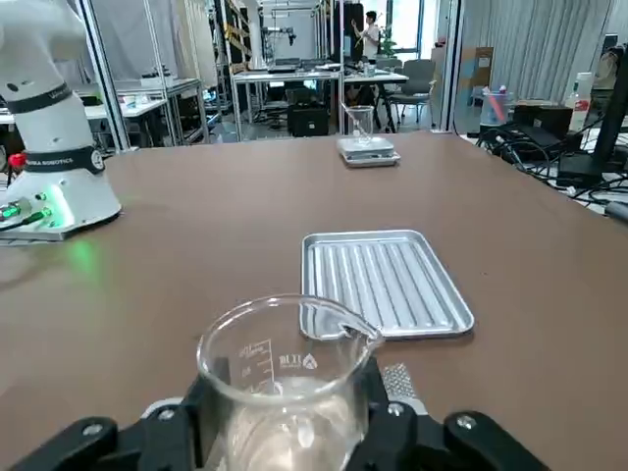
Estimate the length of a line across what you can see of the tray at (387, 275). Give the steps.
Actual size ~ 19.6 cm
Opposite edges: (302, 287), (451, 282)
Size in pixels = sqrt((451 - 302)**2 + (287 - 282)**2) = 149 px
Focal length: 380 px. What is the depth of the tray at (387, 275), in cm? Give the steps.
Distance from the camera = focal length * actual size / size in pixels = 380 * 19.6 / 149 = 50.0 cm
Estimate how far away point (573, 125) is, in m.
1.102
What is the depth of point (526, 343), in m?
0.410
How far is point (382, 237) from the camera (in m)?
0.627
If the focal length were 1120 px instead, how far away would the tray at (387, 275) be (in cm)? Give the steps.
Distance from the camera = focal length * actual size / size in pixels = 1120 * 19.6 / 149 = 147.3 cm
